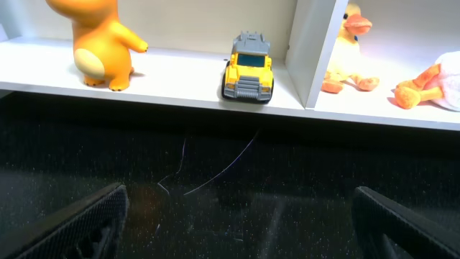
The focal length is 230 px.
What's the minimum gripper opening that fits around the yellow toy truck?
53 mm
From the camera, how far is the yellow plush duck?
336 mm
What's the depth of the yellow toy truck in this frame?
275 mm
